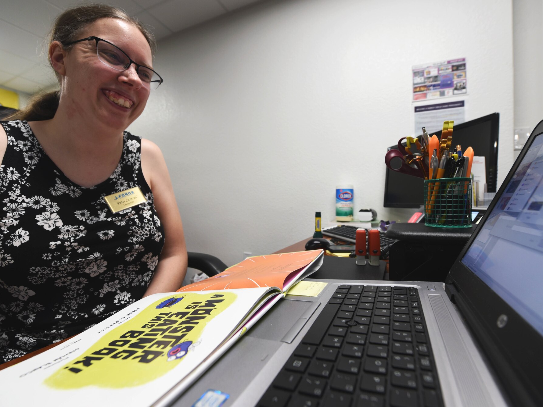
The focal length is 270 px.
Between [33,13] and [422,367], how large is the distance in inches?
121

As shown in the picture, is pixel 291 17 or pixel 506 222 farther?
pixel 291 17

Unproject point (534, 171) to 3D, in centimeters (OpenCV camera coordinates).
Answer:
(33, -4, 32)

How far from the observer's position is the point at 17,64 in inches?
115

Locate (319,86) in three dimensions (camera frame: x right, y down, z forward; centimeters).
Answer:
(30, -72, 163)

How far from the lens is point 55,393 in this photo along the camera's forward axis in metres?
0.23

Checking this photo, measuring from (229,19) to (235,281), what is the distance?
2.10m

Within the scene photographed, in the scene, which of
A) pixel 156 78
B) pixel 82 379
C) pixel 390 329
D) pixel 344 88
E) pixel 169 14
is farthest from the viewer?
pixel 169 14

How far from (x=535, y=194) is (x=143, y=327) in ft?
1.58

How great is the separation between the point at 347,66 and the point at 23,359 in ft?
5.69

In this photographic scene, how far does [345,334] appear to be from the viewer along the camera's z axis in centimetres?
29

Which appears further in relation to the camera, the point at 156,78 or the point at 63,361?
the point at 156,78

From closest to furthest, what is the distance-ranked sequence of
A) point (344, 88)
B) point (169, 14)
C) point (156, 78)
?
point (156, 78), point (344, 88), point (169, 14)

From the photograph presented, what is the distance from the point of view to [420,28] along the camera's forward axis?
134 cm

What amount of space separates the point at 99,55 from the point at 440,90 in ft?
4.72

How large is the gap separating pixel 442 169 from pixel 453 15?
1.22 meters

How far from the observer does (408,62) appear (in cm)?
137

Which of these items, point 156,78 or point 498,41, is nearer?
point 156,78

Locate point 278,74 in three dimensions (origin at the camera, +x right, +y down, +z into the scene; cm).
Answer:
(5, -86, 178)

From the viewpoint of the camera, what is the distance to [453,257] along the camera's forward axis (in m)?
0.49

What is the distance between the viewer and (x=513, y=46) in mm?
1165

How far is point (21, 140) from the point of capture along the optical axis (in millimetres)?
736

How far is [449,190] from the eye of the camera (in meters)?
0.54
